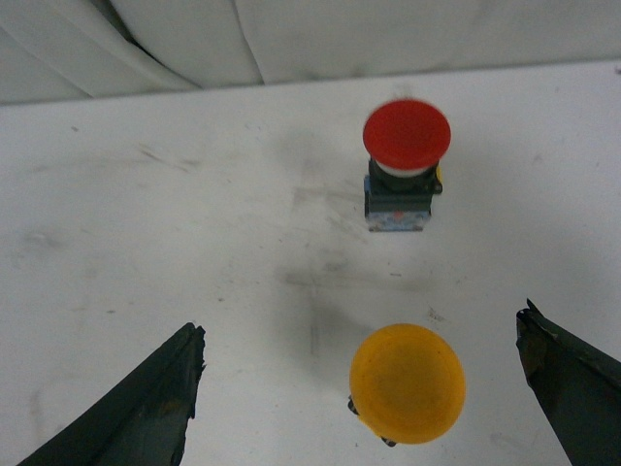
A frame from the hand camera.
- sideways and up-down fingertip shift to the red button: Right: 3 centimeters, then up: 2 centimeters.
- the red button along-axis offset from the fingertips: 8 centimeters.
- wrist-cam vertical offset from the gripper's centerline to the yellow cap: Down: 4 centimeters.
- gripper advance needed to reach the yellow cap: 1 centimeter.
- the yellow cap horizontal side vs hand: Right.
